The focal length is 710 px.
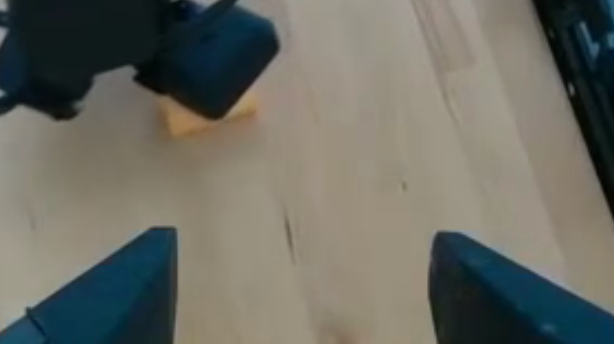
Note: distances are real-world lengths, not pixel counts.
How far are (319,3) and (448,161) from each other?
0.150 meters

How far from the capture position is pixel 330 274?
0.491 meters

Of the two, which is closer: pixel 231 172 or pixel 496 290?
pixel 496 290

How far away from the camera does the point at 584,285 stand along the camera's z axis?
1.724ft

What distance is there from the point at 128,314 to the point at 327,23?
46.9 centimetres

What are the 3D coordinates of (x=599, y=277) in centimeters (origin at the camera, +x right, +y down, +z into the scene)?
(20.6, 7.4, 52.9)

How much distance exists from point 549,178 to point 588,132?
49 millimetres

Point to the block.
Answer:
(194,123)

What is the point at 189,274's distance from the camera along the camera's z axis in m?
0.473

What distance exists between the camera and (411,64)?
532 mm

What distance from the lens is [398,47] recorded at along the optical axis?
533 millimetres

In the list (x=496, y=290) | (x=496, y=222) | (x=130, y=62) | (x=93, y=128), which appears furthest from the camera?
(x=496, y=222)

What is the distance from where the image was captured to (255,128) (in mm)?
501

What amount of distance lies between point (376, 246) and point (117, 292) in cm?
42.8

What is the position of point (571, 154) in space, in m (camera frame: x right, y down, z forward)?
(0.193, -0.014, 0.543)

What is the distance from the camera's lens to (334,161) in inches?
19.97

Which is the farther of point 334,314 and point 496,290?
point 334,314

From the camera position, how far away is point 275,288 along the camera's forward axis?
0.483 m
